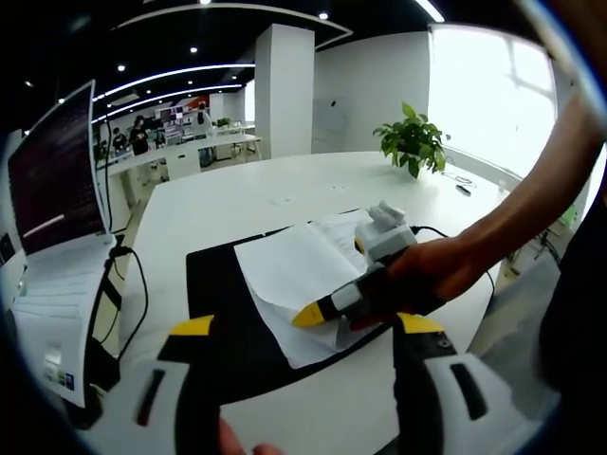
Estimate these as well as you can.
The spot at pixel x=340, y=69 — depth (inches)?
Approximately 102.9 in.
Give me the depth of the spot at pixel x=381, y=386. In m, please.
Approximately 0.175 m.
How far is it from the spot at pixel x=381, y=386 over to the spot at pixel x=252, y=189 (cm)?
Approximately 68.8 cm.
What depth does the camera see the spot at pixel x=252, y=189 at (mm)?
Approximately 702 mm.
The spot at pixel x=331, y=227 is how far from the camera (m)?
Approximately 0.469 m.
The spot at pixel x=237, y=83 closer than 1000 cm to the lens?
Yes.
